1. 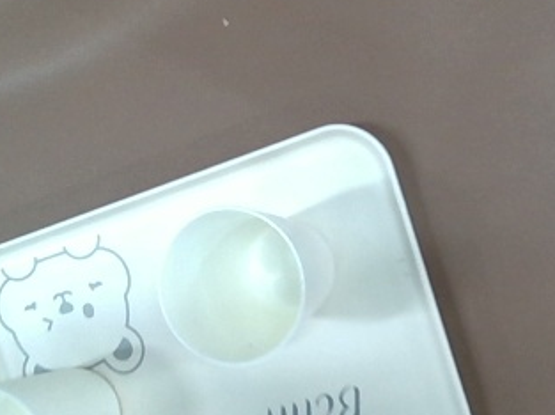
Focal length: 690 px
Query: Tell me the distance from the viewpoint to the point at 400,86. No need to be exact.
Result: approx. 39 cm
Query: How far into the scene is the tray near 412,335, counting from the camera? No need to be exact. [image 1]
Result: approx. 38 cm
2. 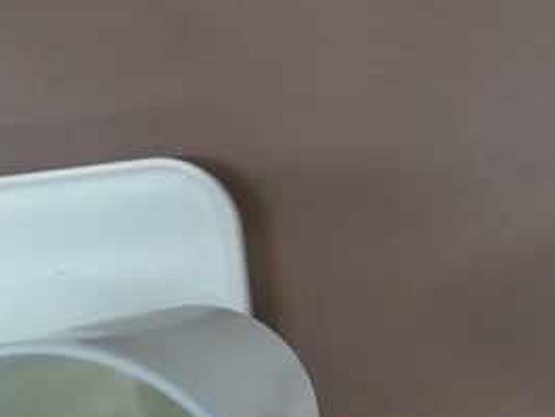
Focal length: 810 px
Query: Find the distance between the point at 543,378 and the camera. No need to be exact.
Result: approx. 32 cm
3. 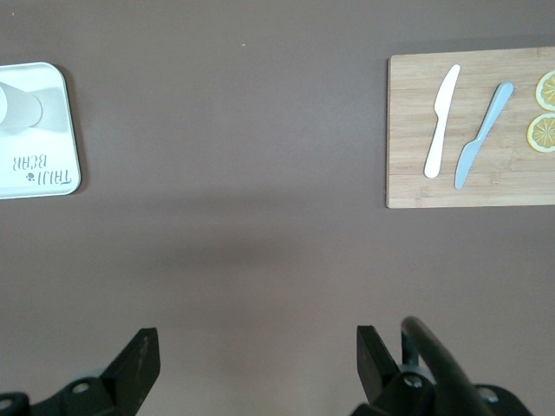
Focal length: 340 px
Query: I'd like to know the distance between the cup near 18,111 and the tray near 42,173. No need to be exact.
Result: approx. 11 cm
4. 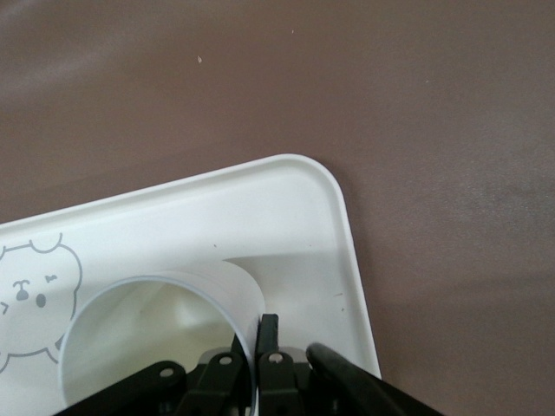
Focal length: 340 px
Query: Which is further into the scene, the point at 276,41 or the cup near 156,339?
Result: the point at 276,41
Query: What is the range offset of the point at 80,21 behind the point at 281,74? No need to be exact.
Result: approx. 3 cm
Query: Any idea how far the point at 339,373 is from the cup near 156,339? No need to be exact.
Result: approx. 11 cm
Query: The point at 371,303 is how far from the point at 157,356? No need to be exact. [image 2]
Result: approx. 21 cm
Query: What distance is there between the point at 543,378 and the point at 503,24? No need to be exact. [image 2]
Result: approx. 14 cm
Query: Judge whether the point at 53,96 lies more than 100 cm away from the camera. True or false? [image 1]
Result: false
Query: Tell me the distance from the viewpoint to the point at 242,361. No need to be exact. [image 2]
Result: approx. 16 cm
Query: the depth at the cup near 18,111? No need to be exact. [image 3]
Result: approx. 51 cm
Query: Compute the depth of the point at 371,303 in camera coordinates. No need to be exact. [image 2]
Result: approx. 33 cm
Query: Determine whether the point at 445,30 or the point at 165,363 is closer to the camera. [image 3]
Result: the point at 445,30
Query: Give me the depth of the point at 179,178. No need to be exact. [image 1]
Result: approx. 43 cm
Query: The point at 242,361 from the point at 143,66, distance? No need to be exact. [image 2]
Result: approx. 21 cm
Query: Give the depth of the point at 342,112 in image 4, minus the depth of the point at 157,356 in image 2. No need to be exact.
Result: 7 cm
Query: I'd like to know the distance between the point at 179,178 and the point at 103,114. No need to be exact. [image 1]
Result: approx. 7 cm
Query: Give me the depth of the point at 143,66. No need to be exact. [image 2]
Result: approx. 35 cm
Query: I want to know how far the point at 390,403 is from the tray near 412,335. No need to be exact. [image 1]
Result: approx. 4 cm
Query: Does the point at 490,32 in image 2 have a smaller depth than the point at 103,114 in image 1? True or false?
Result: true
